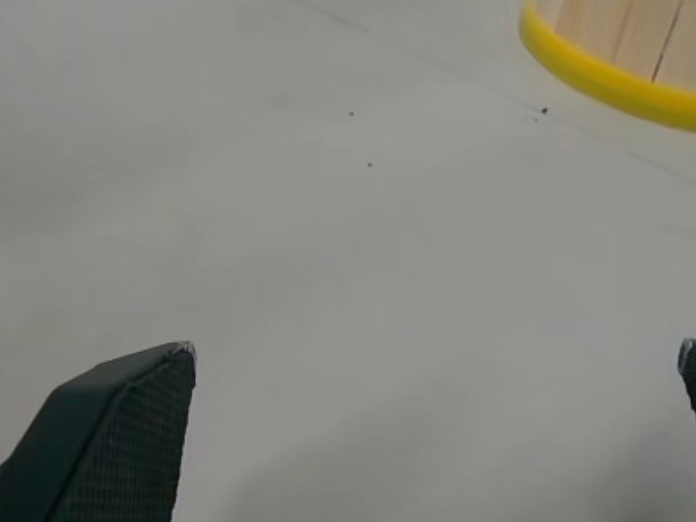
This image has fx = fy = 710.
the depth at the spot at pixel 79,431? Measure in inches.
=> 2.7 in
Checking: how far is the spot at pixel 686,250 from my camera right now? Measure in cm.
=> 21.6 cm
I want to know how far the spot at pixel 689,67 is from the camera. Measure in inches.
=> 10.8 in
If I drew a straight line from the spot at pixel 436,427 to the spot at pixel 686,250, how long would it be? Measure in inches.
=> 4.4 in
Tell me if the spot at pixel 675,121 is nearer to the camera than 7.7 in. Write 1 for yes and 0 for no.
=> 0
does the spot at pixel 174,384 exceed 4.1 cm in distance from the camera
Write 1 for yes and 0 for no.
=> 1
